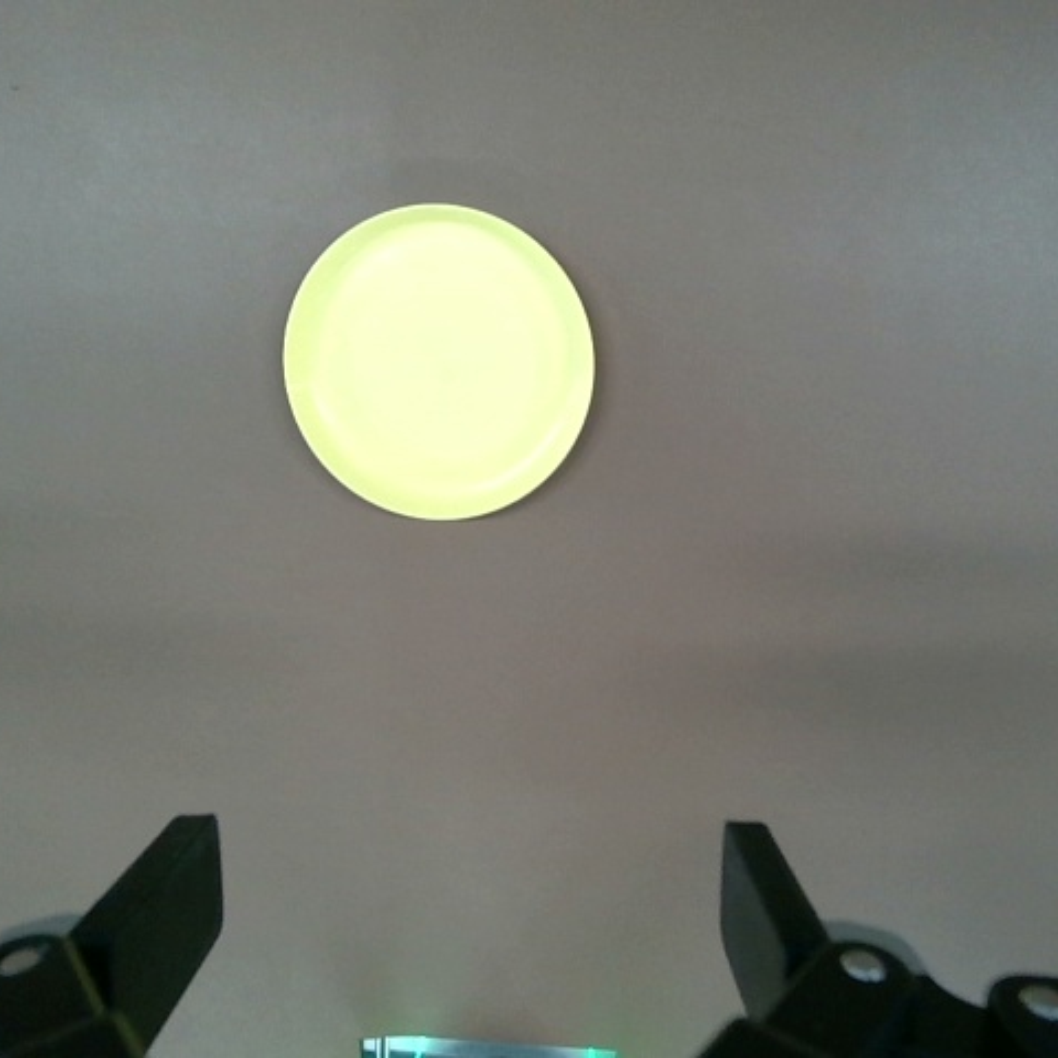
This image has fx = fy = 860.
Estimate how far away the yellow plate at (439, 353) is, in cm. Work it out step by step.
Physical size ≈ 18.3 cm
Opposite edges: (438, 206), (438, 519)
Apparent size = 519 - 206 = 313 px
Distance from the camera = focal length · physical size / apparent size = 860 · 18.3 / 313 = 50.3 cm
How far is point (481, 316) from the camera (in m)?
0.505
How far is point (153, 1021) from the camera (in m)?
0.124
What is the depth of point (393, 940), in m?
0.618
